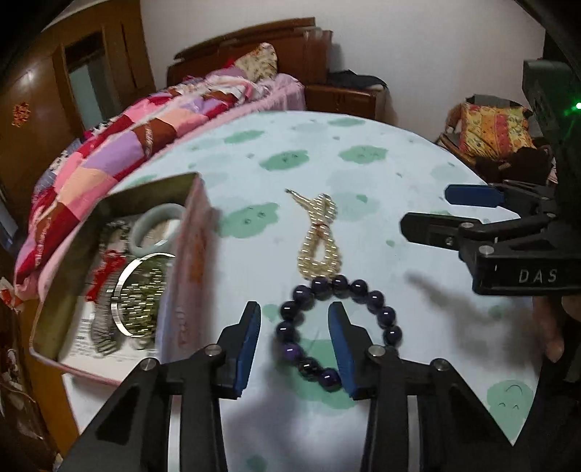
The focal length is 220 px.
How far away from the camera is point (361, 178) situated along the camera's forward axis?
0.800 feet

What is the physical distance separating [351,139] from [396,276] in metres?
0.24

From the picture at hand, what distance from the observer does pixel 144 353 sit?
4.88 inches

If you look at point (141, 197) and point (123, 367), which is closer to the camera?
point (123, 367)

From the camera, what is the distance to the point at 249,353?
8.7 centimetres

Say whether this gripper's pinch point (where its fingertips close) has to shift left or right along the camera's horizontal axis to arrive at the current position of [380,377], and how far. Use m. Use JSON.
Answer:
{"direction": "right", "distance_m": 0.030}

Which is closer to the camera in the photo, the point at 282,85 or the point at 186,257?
the point at 186,257

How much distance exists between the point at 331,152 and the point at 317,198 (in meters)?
0.11

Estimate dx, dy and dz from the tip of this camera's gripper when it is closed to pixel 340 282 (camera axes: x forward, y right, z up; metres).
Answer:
(0.023, 0.033, 0.012)

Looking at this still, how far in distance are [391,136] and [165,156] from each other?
39.3cm

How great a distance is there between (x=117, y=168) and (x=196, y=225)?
0.77 meters

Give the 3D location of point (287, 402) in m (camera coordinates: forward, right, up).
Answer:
(0.110, -0.004, -0.089)

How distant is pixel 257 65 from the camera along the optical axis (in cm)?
125.0

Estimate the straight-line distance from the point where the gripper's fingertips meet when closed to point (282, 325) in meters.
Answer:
0.02

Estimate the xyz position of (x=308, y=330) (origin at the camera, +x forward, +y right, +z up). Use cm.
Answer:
(14.2, 1.0, -5.4)

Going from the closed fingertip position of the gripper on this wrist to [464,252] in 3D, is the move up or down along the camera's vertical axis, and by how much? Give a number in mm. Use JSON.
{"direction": "up", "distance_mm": 34}

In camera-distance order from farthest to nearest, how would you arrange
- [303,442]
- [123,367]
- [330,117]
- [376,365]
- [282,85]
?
[282,85], [330,117], [123,367], [303,442], [376,365]

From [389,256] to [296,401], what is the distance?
0.13 m

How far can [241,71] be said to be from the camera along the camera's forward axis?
125.4 cm

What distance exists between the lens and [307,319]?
147 millimetres

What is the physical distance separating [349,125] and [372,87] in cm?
132.9

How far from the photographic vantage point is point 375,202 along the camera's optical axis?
216 mm

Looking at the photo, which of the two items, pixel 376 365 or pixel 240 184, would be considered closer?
pixel 376 365

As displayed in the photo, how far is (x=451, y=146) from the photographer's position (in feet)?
2.44

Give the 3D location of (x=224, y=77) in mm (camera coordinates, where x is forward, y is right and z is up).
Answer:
(1103, -451, 1142)

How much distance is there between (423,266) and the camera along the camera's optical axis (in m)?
0.16

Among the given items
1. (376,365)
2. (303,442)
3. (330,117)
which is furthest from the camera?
(330,117)
